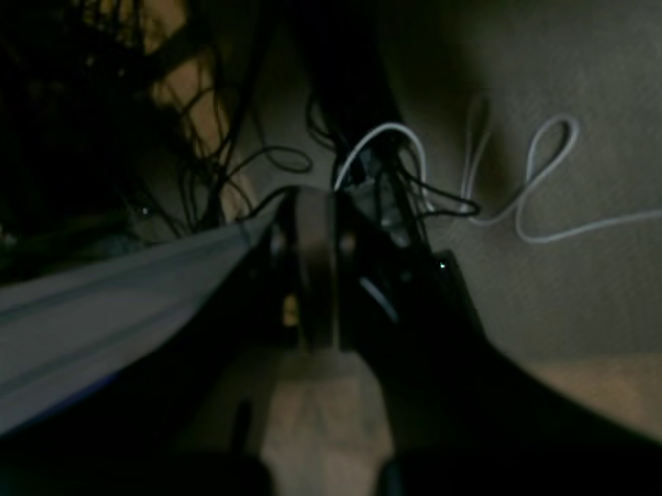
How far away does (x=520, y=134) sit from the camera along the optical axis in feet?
0.938

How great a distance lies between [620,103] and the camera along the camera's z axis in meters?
0.256

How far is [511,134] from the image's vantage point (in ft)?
0.947

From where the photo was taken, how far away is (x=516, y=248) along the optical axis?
31.0cm
